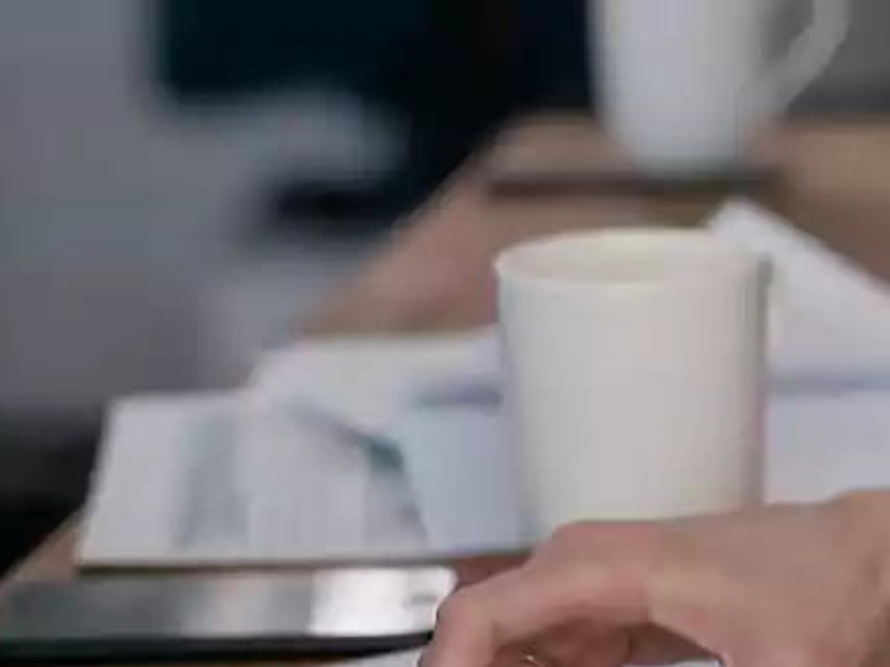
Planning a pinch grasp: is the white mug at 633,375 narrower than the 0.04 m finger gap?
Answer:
No
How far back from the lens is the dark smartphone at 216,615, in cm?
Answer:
114.7 cm
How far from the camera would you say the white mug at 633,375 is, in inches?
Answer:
45.7 in
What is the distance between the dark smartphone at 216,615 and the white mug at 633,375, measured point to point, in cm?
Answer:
14.1 cm
